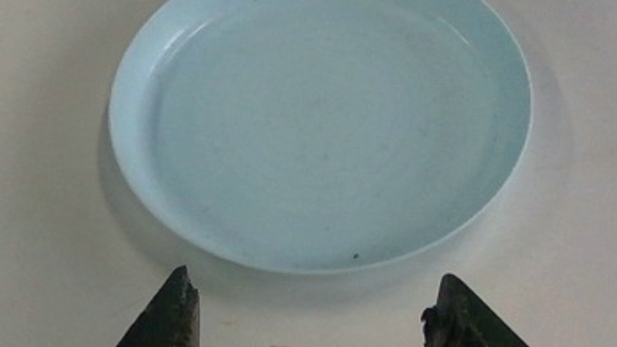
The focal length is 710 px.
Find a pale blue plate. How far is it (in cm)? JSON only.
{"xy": [319, 108], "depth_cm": 33.2}
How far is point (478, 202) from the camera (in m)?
0.278
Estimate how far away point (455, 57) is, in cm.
34.2
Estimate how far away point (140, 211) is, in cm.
31.2
